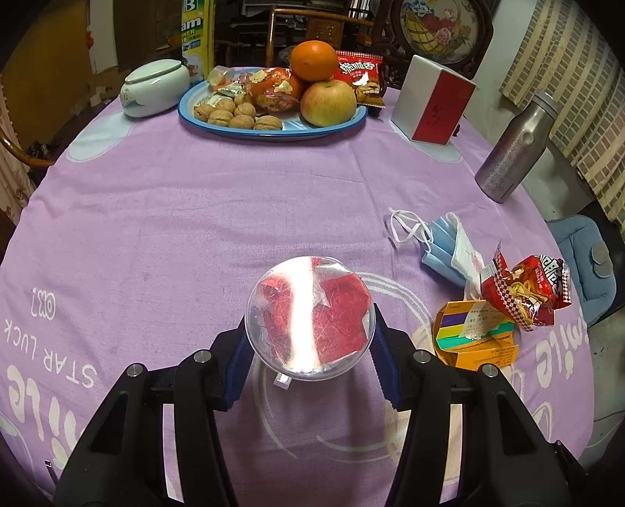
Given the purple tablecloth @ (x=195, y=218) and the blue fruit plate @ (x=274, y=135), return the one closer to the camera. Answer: the purple tablecloth
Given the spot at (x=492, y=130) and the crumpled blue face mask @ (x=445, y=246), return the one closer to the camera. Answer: the crumpled blue face mask @ (x=445, y=246)
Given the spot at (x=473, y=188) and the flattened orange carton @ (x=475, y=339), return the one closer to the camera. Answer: the flattened orange carton @ (x=475, y=339)
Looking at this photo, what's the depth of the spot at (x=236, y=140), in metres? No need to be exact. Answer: approximately 0.28 m
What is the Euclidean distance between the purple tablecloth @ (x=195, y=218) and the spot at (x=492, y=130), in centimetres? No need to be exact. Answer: approximately 158 cm
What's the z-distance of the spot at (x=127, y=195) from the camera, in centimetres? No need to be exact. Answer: approximately 21 cm
